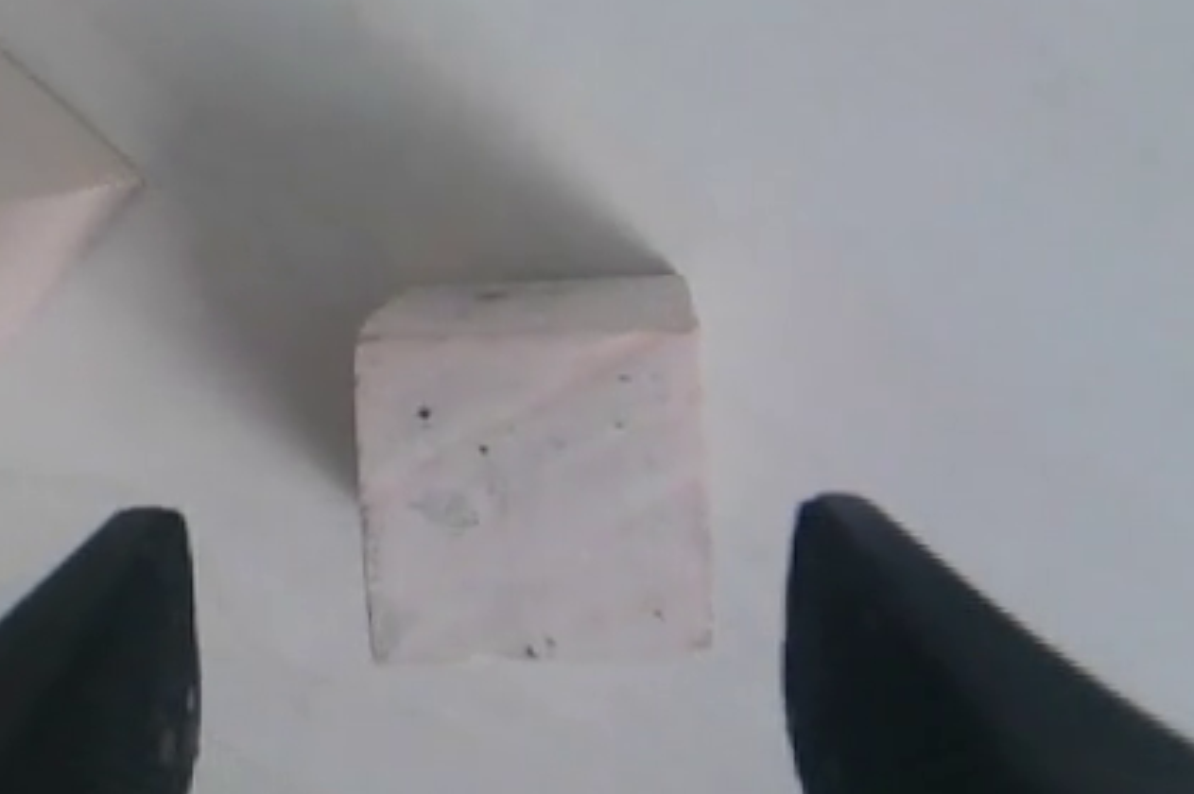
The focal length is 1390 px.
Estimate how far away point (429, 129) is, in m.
0.198
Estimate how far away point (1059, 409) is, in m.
0.192
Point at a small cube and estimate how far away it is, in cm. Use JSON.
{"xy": [531, 443], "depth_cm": 15.9}
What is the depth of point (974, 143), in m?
0.190
